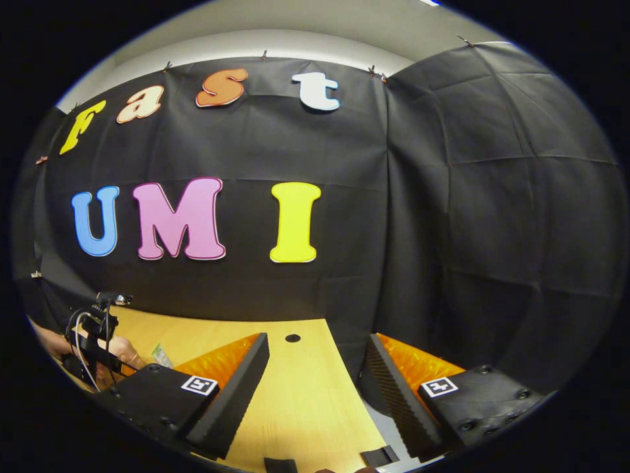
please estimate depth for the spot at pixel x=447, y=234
572 mm
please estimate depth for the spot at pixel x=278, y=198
704 mm
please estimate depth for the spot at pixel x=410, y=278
739 mm
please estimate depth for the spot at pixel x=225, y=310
724 mm
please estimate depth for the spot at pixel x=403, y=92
674 mm
